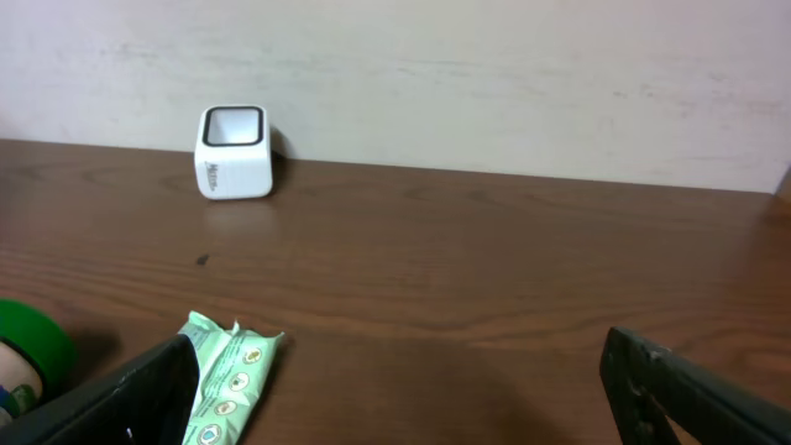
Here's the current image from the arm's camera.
Operator: To tow the jar @ [37, 346] toward the nearer side edge of the picture, do you pull it left?
Robot: yes
Operator: Asked which side of the jar @ [37, 346] the green packet @ [235, 352] is on, which answer would be the truth, left or right?
Robot: right
Operator: In which direction, right or left, would the green packet @ [235, 352] travel across the frame if it were brought toward the middle?
Robot: right
